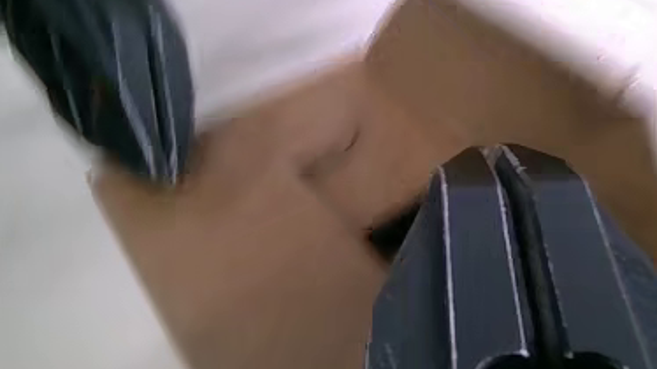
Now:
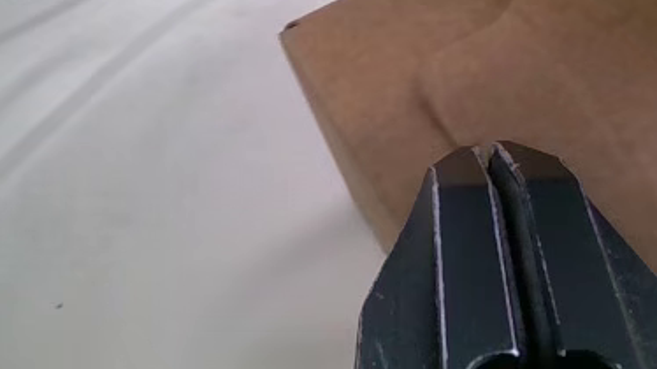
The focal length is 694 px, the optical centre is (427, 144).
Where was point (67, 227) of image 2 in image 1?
out of view
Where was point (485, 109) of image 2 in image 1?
[225, 236]
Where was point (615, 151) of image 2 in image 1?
[330, 266]
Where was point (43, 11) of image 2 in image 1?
out of view
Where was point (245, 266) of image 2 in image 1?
out of view
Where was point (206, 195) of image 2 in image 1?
out of view
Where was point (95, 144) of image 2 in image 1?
out of view
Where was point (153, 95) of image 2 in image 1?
out of view
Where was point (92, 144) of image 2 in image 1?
out of view
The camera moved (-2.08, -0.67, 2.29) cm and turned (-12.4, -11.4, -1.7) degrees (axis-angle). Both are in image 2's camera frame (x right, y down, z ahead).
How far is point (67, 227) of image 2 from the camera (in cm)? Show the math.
Same point in image 1: out of view, so can't triangulate
Depth ≈ 16.5 cm
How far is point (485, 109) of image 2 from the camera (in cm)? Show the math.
Same point in image 1: (225, 236)
Lens distortion: small
With the camera's turn undone = (225, 236) rotated by (12.4, 11.4, 1.7) degrees = (369, 80)
Shift in x = 369 − 485 = -116 px
Pixels from centre = 369 − 427 = -58 px
Depth = (focal length × move right − pixels from centre × move ahead) / shift = (694 × (-2.08) − (-58) × 2.29) / (-116) = (-1443.52 − (-132.82)) / (-116) = -1310.7 / (-116) = 11.3 cm
